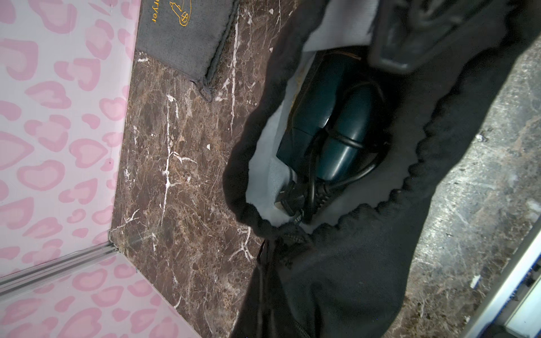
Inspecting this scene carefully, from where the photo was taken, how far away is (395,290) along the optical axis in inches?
7.24

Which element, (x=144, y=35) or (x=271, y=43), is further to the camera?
(x=144, y=35)

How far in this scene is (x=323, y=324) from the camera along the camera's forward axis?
7.35 inches

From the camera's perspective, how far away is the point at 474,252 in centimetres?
20.3

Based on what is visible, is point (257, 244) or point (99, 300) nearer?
point (257, 244)

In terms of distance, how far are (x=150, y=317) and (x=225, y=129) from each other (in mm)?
493

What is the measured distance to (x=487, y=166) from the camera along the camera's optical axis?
194mm

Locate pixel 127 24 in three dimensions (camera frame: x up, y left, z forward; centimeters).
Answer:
(32.4, 32.8, 45.3)

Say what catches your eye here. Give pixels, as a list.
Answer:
- dark teal plastic hair dryer [331,117]

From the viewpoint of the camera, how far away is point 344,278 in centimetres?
19.3

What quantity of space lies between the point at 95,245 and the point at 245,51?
2.216ft

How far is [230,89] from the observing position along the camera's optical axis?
33.2cm

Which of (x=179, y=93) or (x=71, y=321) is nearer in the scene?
(x=179, y=93)

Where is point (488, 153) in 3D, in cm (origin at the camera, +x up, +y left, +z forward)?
(1.4, -22.9, 19.3)

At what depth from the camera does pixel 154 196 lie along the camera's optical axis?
0.449 m

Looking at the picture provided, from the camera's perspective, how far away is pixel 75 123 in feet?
1.435

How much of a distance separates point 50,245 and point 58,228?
0.144 ft

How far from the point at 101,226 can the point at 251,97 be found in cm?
59.8
